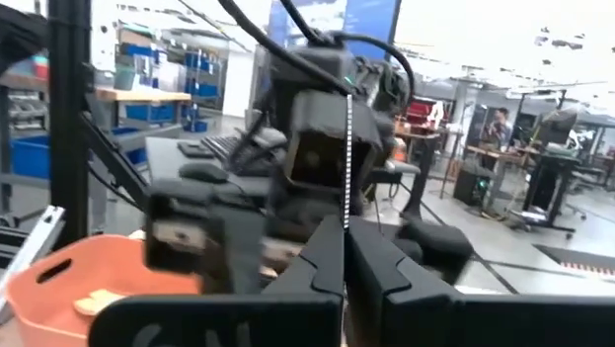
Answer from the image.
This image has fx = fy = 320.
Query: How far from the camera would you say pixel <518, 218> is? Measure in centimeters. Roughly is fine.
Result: It's 384 centimeters away.
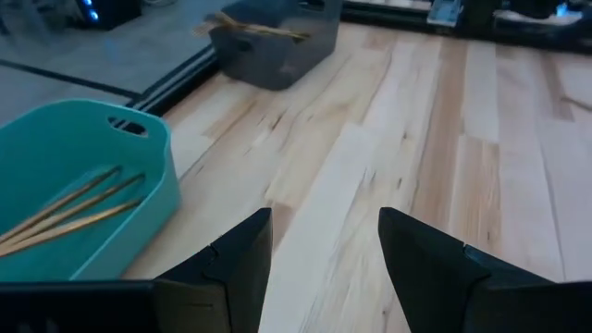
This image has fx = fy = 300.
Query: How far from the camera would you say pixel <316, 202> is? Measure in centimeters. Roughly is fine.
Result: It's 29 centimeters away.
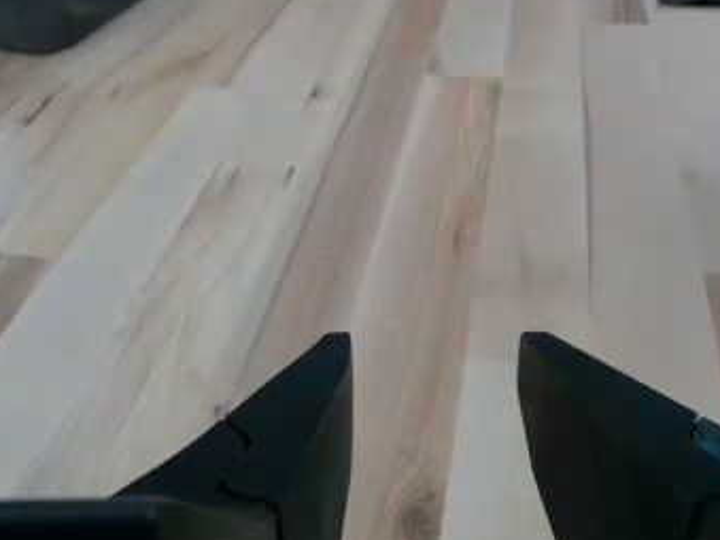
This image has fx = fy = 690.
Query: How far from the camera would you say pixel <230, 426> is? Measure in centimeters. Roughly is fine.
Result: It's 7 centimeters away.
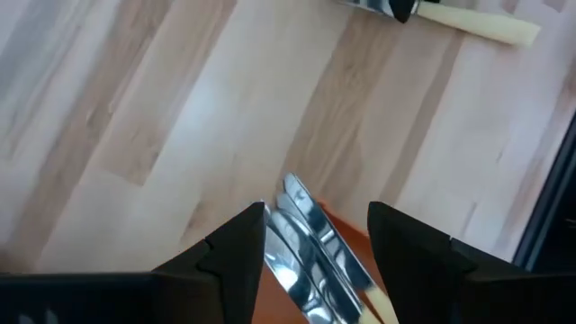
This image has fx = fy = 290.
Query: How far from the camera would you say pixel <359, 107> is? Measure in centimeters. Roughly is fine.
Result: It's 25 centimeters away.
